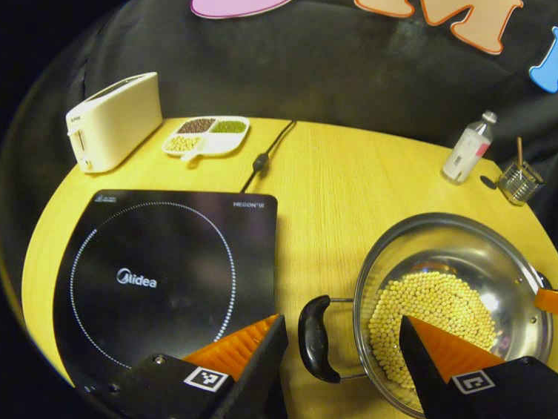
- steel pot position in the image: <456, 248>
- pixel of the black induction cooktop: <167, 277>
